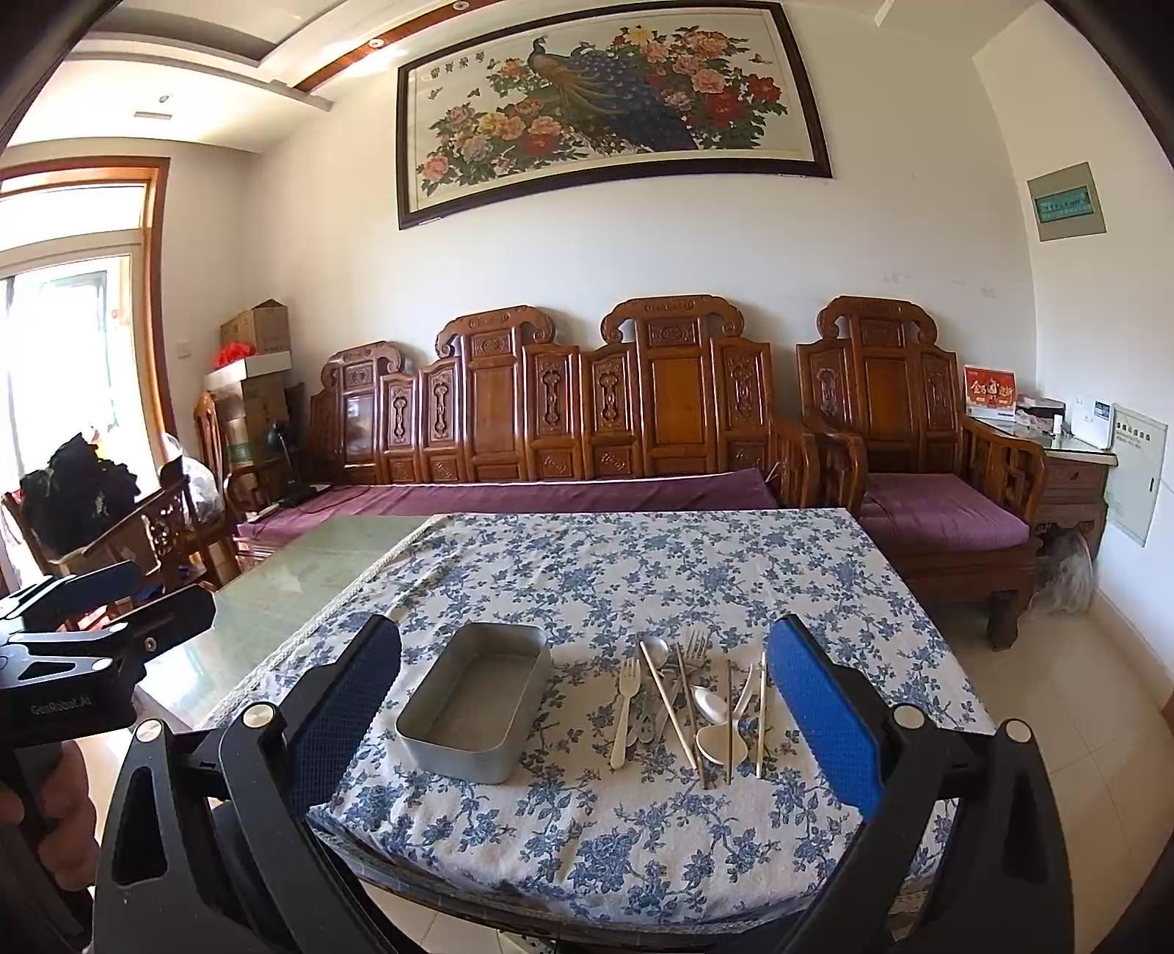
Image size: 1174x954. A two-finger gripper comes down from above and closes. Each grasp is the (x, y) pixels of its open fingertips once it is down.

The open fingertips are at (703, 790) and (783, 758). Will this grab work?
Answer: No

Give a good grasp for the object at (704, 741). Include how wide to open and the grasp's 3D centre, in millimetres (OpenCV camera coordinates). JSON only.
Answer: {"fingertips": [[665, 723], [737, 698]], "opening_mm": 88, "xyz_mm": [128, 234, 442]}

